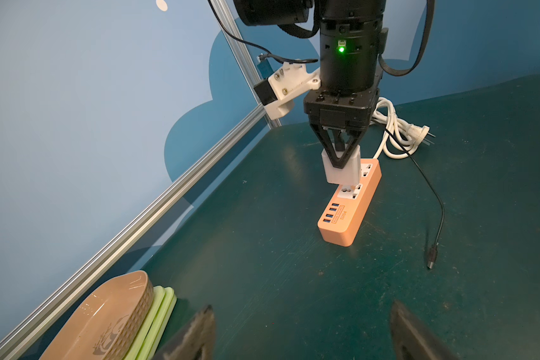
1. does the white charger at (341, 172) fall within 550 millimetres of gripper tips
yes
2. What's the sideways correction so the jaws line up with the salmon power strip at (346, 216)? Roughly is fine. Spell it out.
sixty-four millimetres to the right
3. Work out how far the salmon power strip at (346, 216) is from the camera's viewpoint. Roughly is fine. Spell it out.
three hundred one millimetres
